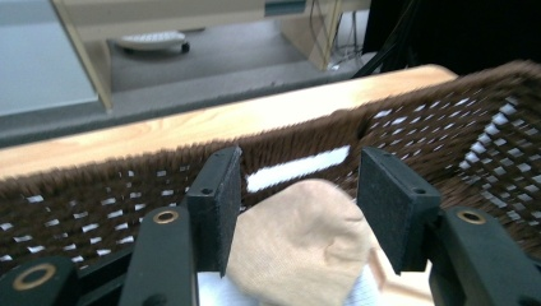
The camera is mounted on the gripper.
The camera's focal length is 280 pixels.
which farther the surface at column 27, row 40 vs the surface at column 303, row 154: the surface at column 27, row 40
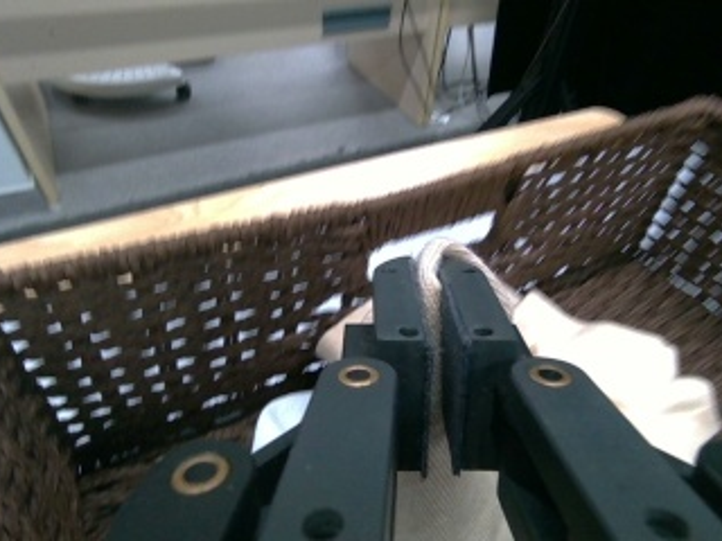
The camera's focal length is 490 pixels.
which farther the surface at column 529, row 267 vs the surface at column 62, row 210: the surface at column 62, row 210
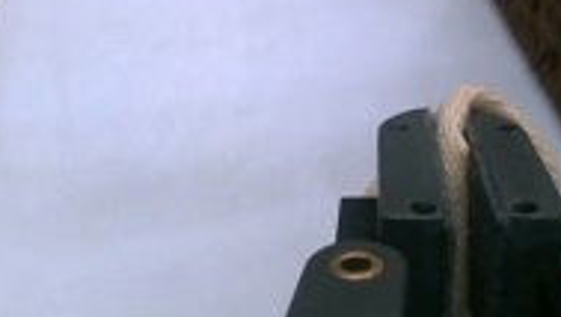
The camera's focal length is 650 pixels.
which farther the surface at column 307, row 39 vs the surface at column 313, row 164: the surface at column 307, row 39
